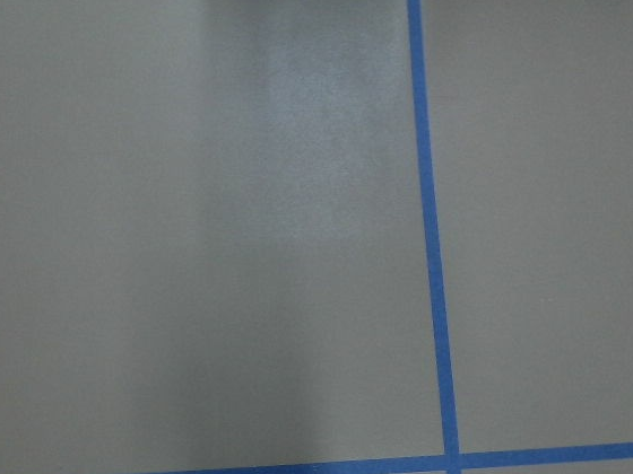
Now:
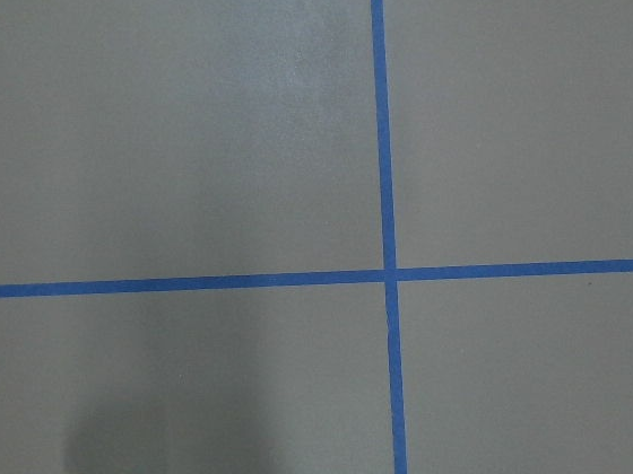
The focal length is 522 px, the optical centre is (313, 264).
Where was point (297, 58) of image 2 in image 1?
[336, 205]
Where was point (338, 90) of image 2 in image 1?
[383, 241]
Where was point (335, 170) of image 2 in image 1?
[382, 335]
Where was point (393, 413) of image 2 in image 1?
out of view
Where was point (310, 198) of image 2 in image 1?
[354, 368]
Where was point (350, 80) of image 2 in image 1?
[397, 229]
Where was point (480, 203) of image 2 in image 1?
[556, 372]
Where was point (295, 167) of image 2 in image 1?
[336, 332]
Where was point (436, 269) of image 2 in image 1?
[507, 454]
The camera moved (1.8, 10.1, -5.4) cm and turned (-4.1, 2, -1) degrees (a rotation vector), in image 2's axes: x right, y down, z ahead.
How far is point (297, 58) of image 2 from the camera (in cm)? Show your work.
In image 1: (336, 205)
Lens distortion: small
Corrected for the turn = (336, 205) rotated by (4.1, -2, 1) degrees = (319, 167)
Disparity in y = 167 - 58 = 109 px
Pixels from centre = 167 - 264 = -97 px
Depth = (focal length · move down - pixels from centre · move ahead) / disparity = (522 · 10.1 - (-97) · (-5.4)) / 109 = (5272.2 - 523.8) / 109 = 4748.4 / 109 = 43.6 cm
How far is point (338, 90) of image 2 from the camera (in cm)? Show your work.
In image 1: (383, 241)
Lens distortion: small
Corrected for the turn = (383, 241) rotated by (4.1, -2, 1) degrees = (366, 205)
Disparity in y = 205 - 90 = 115 px
Pixels from centre = 205 - 264 = -59 px
Depth = (focal length · move down - pixels from centre · move ahead) / disparity = (522 · 10.1 - (-59) · (-5.4)) / 115 = (5272.2 - 318.6) / 115 = 4953.6 / 115 = 43.1 cm
